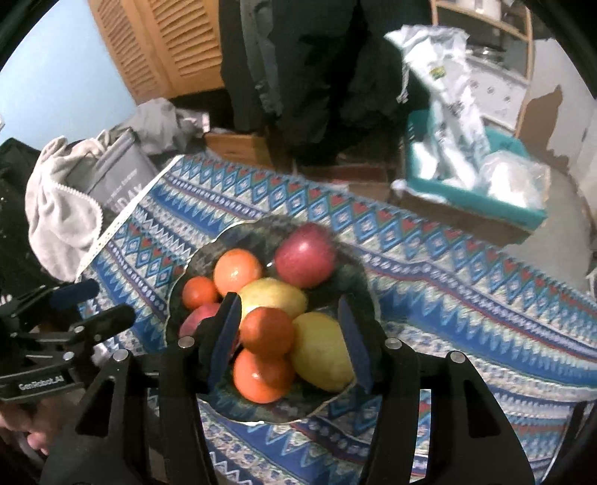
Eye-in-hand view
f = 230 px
Locate the dark green bowl with one point.
(194, 261)
Given the spot at (166, 113) and the spot at (387, 271), return the one farther from the camera.
The spot at (166, 113)
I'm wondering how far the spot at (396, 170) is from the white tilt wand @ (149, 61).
Not in view
Any idea how far the spot at (421, 312) is from the spot at (155, 184)?
53.0 cm
What's the distance to the blue patterned tablecloth @ (448, 284) from the camera position?
21.5 cm
